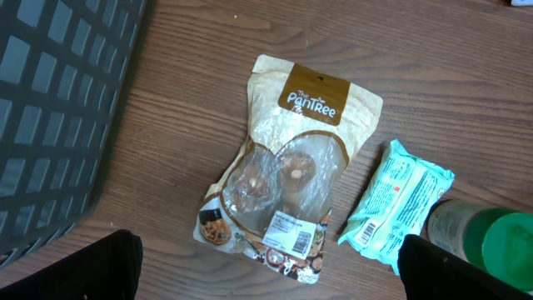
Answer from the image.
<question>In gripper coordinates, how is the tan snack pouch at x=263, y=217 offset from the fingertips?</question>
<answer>Left 0.4 centimetres, down 11.4 centimetres, forward 15.2 centimetres.</answer>
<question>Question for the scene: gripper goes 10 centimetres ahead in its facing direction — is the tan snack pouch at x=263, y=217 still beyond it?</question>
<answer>Yes.</answer>
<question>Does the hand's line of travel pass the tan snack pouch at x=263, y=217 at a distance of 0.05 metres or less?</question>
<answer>No.</answer>
